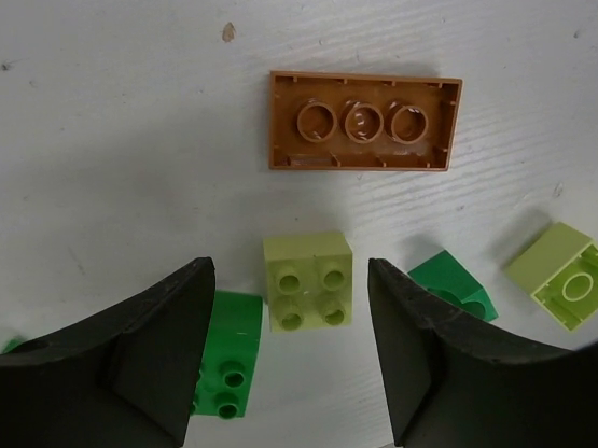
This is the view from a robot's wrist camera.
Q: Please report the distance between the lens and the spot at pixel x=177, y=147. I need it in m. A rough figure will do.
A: Roughly 0.15 m
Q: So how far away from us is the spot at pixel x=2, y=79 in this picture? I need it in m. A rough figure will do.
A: Roughly 0.13 m
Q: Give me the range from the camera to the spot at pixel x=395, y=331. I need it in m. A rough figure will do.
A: Roughly 0.10 m
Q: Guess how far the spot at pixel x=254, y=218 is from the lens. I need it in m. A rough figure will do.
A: Roughly 0.16 m
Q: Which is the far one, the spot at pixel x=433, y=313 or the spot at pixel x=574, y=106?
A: The spot at pixel x=574, y=106
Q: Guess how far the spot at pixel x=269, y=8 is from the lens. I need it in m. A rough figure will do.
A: Roughly 0.13 m
